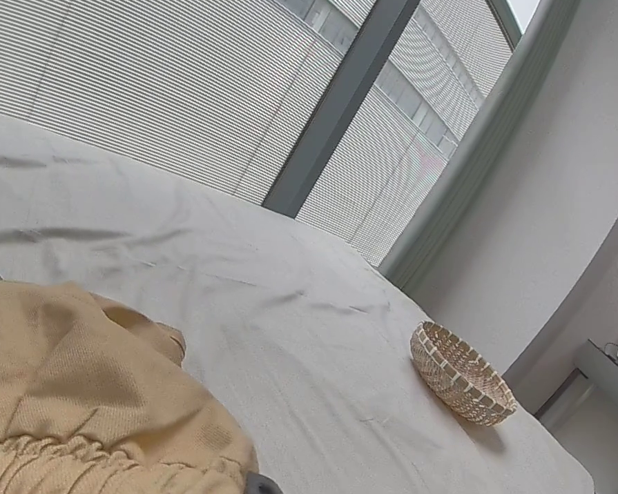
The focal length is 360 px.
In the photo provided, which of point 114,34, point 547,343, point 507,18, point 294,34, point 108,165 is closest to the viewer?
point 108,165

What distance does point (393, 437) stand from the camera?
46.6 cm

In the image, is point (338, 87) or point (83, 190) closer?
point (83, 190)

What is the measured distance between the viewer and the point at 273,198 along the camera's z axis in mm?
1633

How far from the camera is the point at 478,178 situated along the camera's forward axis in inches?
81.72

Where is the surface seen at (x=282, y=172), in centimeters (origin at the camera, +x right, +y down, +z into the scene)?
(-11.2, -33.7, 162.5)

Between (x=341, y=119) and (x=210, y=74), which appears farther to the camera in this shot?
(x=341, y=119)

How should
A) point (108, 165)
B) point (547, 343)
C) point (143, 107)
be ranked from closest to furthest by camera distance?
point (108, 165) → point (143, 107) → point (547, 343)

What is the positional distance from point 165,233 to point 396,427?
1.653 feet

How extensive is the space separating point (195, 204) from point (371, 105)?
1.032m

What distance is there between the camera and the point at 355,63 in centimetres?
148.3

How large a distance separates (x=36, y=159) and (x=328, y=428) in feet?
2.422

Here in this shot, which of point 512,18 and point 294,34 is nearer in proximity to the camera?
point 294,34

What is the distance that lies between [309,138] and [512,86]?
1.282 metres

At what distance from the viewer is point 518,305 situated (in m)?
1.893

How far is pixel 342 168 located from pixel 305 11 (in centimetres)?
69.7

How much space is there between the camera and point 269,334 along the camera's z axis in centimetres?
51.7

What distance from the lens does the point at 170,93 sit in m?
1.162

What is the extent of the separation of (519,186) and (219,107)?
172.5cm

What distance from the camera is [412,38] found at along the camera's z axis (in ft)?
5.102

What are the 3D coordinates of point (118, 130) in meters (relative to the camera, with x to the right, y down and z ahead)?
(-0.638, -0.424, 1.104)

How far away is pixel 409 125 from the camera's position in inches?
70.22

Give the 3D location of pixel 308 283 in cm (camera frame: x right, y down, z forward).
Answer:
(0.0, 8.5, 83.9)
